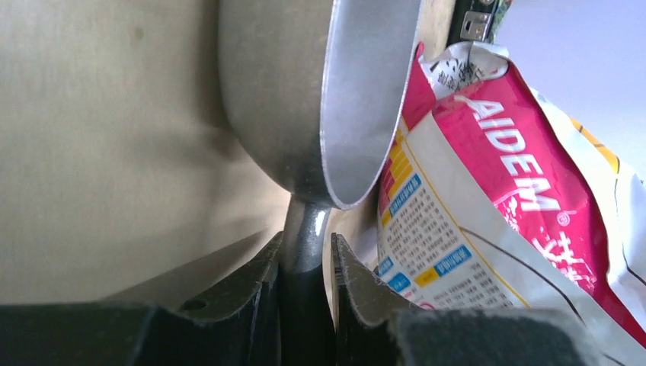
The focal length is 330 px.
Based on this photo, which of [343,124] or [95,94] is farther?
[343,124]

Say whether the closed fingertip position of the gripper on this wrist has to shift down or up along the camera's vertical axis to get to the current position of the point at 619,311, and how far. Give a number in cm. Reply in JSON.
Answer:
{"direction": "down", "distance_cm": 5.6}

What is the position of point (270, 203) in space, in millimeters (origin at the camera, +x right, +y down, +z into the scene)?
(-26, 8, 146)

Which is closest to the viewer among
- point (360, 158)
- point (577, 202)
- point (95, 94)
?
point (95, 94)

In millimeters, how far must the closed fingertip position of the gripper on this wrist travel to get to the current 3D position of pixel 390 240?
165

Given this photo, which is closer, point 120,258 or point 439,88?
point 120,258

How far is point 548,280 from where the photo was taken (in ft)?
0.678

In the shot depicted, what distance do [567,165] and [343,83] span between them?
0.189 meters

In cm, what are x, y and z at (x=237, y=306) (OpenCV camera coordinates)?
(-2.0, 2.6, 7.1)

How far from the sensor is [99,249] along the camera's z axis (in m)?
0.080

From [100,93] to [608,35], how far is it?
813 mm

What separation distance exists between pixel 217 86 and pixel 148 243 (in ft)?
0.162

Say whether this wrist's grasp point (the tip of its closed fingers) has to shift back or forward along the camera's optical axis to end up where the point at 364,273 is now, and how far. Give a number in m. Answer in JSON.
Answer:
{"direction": "back", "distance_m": 0.052}

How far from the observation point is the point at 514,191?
22.0cm

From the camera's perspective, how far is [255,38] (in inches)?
2.86

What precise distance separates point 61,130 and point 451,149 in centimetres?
22.8

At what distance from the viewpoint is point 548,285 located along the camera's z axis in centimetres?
20.7

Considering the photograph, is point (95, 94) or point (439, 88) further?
point (439, 88)

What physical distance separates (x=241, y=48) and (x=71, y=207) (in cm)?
5.1

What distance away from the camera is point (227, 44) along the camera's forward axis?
79mm

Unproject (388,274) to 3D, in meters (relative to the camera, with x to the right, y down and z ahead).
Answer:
(0.056, 0.082, 0.303)

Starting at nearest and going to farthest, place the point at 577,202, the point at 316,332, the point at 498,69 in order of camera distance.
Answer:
the point at 316,332 → the point at 577,202 → the point at 498,69

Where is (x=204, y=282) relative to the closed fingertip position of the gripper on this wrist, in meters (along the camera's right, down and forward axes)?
(-0.039, 0.012, -0.025)

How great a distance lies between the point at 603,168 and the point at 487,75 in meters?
0.112

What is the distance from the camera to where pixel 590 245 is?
0.724ft

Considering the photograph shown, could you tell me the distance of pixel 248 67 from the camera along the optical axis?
0.076 metres

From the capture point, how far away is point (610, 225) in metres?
0.220
